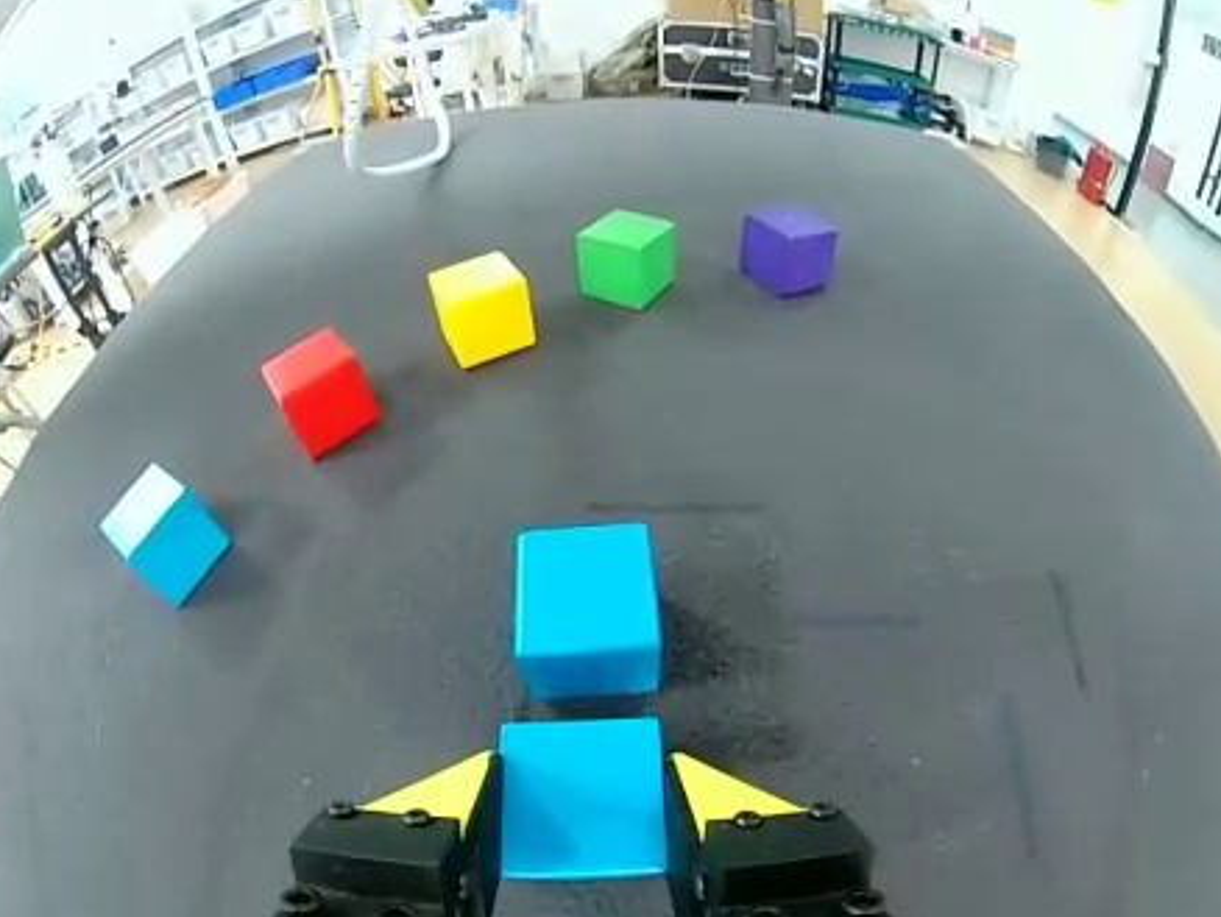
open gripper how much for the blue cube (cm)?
About 3.0 cm
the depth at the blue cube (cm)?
About 12.1 cm
